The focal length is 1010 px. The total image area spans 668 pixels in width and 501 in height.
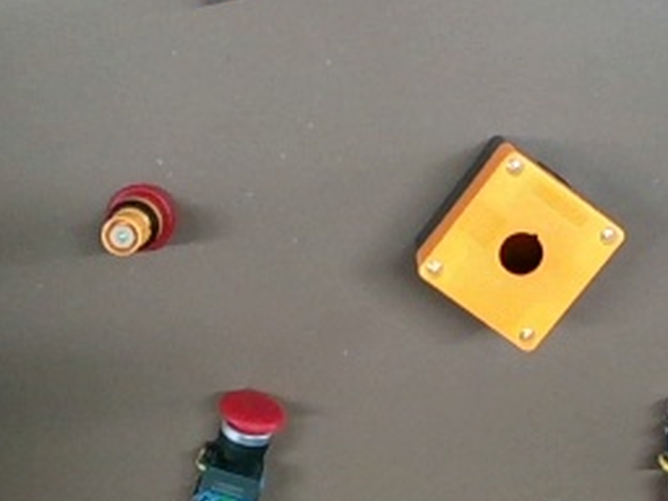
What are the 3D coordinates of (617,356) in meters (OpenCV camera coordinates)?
(0.159, 0.059, 0.573)

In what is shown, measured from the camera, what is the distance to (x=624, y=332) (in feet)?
1.867

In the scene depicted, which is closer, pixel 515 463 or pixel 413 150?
pixel 413 150

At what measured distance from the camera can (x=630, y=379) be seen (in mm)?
576

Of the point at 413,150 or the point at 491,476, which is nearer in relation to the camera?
the point at 413,150

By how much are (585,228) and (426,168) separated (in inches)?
3.90

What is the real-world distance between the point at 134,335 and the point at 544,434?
24.1 cm

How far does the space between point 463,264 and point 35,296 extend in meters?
0.247

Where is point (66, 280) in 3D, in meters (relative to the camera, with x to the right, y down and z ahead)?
(-0.152, 0.016, 0.574)

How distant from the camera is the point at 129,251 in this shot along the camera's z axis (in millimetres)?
522

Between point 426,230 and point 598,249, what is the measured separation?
0.102 meters

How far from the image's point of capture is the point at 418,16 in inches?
20.85

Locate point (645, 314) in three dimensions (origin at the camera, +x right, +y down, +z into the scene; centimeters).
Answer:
(17.3, 3.5, 56.6)

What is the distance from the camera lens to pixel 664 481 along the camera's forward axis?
23.27 inches

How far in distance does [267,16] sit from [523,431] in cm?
27.5

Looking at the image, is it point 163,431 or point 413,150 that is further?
point 163,431

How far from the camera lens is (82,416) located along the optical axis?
1.951 ft

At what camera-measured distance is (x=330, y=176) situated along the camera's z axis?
0.553m

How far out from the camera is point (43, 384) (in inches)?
23.26

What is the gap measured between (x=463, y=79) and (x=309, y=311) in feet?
0.507

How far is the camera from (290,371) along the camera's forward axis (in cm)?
58.3
